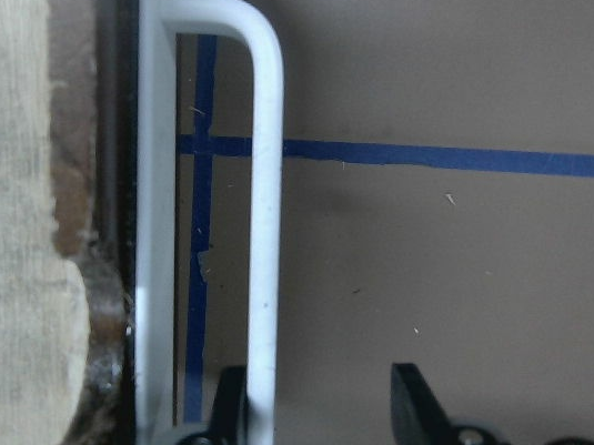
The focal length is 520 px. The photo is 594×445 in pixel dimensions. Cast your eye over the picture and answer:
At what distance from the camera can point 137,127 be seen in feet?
0.375

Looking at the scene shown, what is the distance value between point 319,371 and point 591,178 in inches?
6.17

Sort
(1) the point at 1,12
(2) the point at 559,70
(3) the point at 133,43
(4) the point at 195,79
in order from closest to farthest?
(3) the point at 133,43 < (1) the point at 1,12 < (2) the point at 559,70 < (4) the point at 195,79

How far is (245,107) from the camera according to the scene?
25.8cm

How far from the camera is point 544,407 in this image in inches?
9.73

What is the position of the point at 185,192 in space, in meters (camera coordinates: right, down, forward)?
(-0.058, -0.016, 0.268)

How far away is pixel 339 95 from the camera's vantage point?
0.819ft

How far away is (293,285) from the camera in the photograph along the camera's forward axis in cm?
26.2

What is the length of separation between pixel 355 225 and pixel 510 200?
0.072 m

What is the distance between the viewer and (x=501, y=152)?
0.786 ft

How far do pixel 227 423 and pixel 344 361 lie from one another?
14.5 centimetres

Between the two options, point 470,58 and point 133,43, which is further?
point 470,58

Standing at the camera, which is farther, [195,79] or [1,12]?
[195,79]

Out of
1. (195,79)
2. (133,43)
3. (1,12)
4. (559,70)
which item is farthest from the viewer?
(195,79)

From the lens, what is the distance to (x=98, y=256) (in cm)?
10.8

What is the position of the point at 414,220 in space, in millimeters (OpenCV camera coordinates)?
(56, -1, 249)

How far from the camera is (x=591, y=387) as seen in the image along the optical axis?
9.56 inches

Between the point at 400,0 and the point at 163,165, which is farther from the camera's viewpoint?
the point at 400,0

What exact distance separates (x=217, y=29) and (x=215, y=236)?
0.508ft

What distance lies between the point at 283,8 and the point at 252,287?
0.169 m

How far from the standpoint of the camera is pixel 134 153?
0.114 meters

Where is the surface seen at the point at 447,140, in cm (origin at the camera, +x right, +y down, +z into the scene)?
(7.1, -3.9, 24.3)
